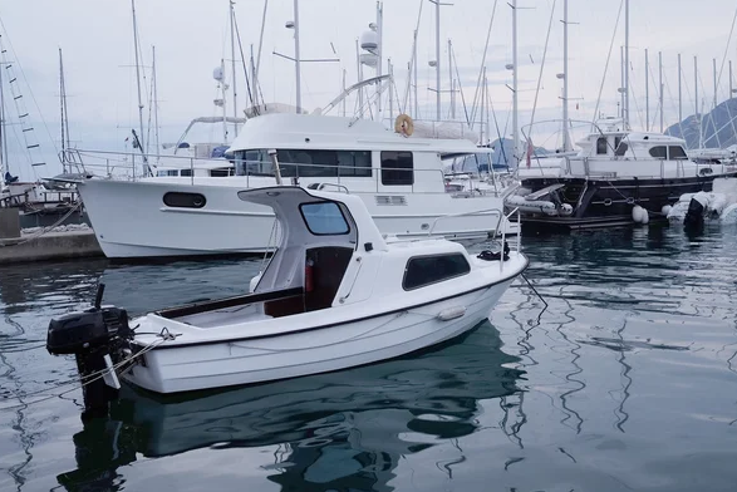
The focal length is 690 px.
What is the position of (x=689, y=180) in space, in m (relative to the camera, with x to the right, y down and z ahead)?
(12.97, -2.66, 27.99)

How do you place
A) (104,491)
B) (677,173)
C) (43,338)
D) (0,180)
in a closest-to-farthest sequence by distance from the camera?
(104,491) < (43,338) < (677,173) < (0,180)

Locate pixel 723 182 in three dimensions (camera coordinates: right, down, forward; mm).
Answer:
(14947, -2667, 29178)

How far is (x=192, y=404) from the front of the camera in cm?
726

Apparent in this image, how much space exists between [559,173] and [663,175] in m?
4.00

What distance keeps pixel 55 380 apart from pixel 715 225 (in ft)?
81.4

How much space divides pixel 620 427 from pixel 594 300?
20.5 feet

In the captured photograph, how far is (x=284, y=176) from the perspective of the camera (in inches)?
723

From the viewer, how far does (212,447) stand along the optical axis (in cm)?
633

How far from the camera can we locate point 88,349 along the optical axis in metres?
6.51

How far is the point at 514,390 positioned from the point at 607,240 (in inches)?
626

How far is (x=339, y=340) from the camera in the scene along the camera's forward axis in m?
7.94

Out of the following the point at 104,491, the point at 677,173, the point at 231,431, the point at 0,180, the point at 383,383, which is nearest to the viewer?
the point at 104,491

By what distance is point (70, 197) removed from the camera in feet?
113

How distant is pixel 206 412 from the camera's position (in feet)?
23.3

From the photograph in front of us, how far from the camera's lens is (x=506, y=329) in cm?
1044

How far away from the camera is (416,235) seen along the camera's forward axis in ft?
65.1

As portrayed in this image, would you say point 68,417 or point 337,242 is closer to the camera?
point 68,417

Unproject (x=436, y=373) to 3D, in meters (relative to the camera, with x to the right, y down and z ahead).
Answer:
(0.81, 1.53, 8.33)

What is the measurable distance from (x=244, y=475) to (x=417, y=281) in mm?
3738

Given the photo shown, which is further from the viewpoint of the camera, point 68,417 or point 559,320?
point 559,320

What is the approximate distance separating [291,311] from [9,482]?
13.5ft

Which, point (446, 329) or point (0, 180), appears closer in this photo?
point (446, 329)
